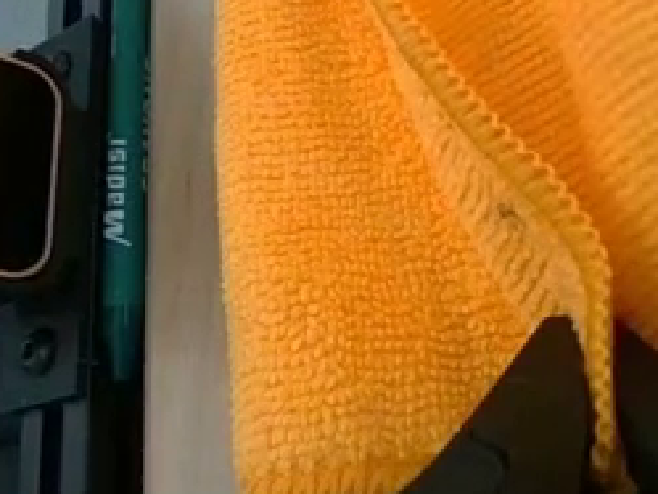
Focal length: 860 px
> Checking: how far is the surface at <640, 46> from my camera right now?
It's roughly 9.6 cm from the lens.
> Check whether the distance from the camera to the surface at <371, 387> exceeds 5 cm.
Yes
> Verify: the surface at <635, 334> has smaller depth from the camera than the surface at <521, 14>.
Yes
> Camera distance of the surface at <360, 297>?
12.0 cm, roughly.
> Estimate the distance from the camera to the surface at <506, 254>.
The depth is 11.1 cm.
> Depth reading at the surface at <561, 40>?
I'd estimate 10.9 cm.
